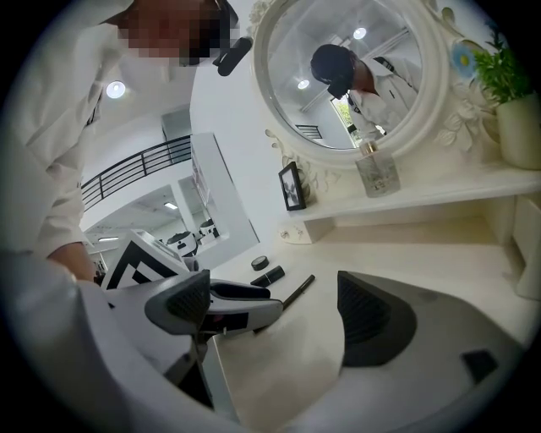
* **pixel column 222, row 184 depth from viewpoint:** 1.27 m
* **pixel column 354, row 176 / pixel column 208, row 261 distance:** 1.35 m
* **pixel column 313, row 295 depth from viewpoint:** 0.18 m
* **pixel column 354, row 176 depth from viewpoint:** 0.28 m
